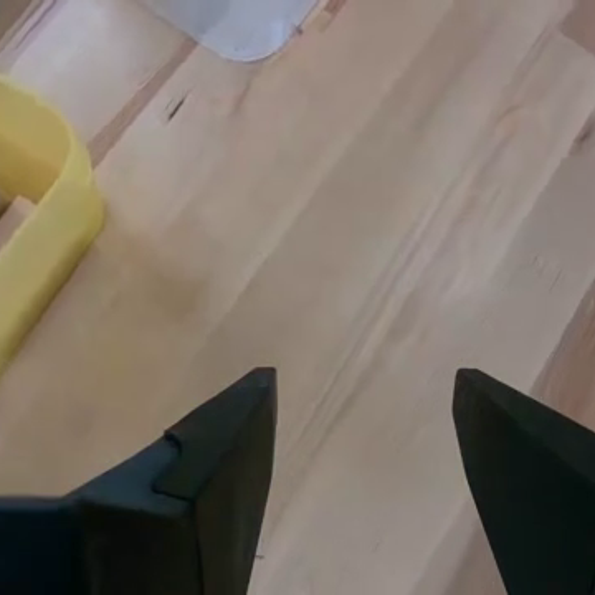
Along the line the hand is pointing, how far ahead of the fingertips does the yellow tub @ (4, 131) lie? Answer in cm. 14.7 cm.
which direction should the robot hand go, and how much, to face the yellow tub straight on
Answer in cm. Left 15.1 cm, up 4.7 cm.
